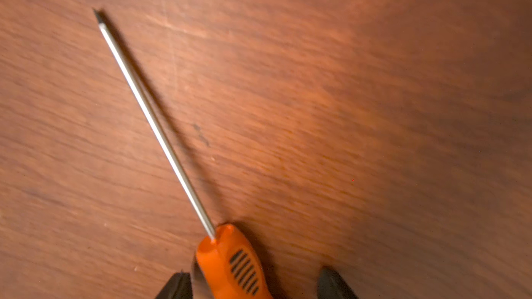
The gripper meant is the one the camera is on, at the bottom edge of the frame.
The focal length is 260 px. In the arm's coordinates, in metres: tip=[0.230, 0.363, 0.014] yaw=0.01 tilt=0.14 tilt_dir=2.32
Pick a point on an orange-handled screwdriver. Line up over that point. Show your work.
Orange-handled screwdriver: pixel (246, 297)
Where the gripper would land: (261, 290)
Offset right in the picture ≈ -0.003 m
Offset up in the picture ≈ 0.010 m (as if seen from straight overhead; perspective puts the point's pixel below the landing spot)
Picture right, in the arm's axes = (cos(yaw), sin(yaw)) = (cos(0.01), sin(0.01)) = (1.000, 0.010)
Picture up, in the arm's axes = (-sin(yaw), cos(yaw)) = (-0.010, 1.000)
Move = offset right × picture right + offset up × picture up = -0.003 × (1.000, 0.010) + 0.010 × (-0.010, 1.000) = (-0.003, 0.010) m
Target = tip + move = (0.230, 0.363) + (-0.003, 0.010) = (0.227, 0.373) m
Distance to move = √((-0.003)² + 0.010²) = 0.010 m
Lined up before moving (within 0.02 m)? 0.010 < 0.02, so yes
